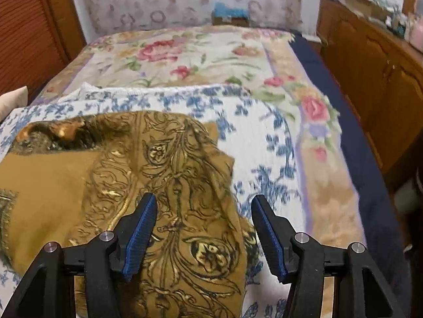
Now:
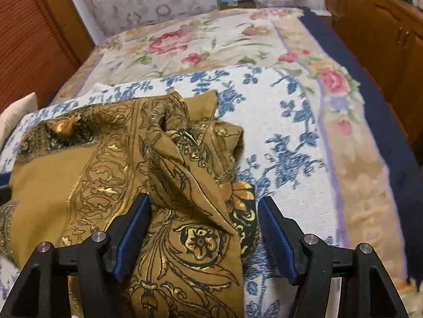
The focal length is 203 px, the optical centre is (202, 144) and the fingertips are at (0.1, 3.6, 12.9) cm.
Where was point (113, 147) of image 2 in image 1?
[117, 154]
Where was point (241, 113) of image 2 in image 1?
[231, 142]
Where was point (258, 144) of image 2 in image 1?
[244, 173]
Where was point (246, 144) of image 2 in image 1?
[234, 172]
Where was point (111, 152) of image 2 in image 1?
[114, 158]
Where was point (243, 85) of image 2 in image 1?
[234, 116]
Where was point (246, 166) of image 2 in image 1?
[234, 191]
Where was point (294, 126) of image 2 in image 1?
[276, 159]
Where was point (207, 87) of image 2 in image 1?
[202, 113]
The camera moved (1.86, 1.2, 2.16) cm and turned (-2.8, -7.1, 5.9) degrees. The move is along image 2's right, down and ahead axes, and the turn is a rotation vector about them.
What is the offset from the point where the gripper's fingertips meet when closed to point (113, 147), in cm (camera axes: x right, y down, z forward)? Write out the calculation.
Same point in image 1: (117, 154)
Lens distortion: small
With the camera's turn undone = (117, 154) rotated by (2.8, 7.1, -5.9) degrees = (146, 151)
Shift in x = 146 - 113 = 33 px
Pixels from centre = 146 - 202 = -56 px
Depth = (focal length × move right - pixels from centre × move ahead) / shift = (203 × 1.86 - (-56) × 2.16) / 33 = (377.58 - (-120.96)) / 33 = 498.54 / 33 = 15.1 cm
Right of the camera ≈ -7.1 cm
Down from the camera ≈ 0.3 cm
From the fingertips = (right, down, depth) - fingertips = (-7.1, 0.3, 15.1) - (0.1, 3.6, 12.9) = (-7.2, -3.3, 2.2) cm
Between the fingers? no
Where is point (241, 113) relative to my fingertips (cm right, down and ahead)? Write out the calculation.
Same point in image 1: (231, 142)
Lens distortion: small
With the camera's turn undone = (231, 142) rotated by (2.8, 7.1, -5.9) degrees = (256, 128)
Shift in x = 256 - 241 = 15 px
Pixels from centre = 256 - 202 = 54 px
Depth = (focal length × move right - pixels from centre × move ahead) / shift = (203 × 1.86 - 54 × 2.16) / 15 = (377.58 - 116.64) / 15 = 260.94 / 15 = 17.4 cm
Right of the camera = (x - centre x) × depth / focal length = (241 - 202) × 17.4 / 203 = 3.3 cm
Down from the camera = (y - centre y) × depth / focal length = (113 - 144) × 17.4 / 203 = -2.7 cm
From the fingertips = (right, down, depth) - fingertips = (3.3, -2.7, 17.4) - (0.1, 3.6, 12.9) = (3.2, -6.3, 4.5) cm
Between the fingers? no
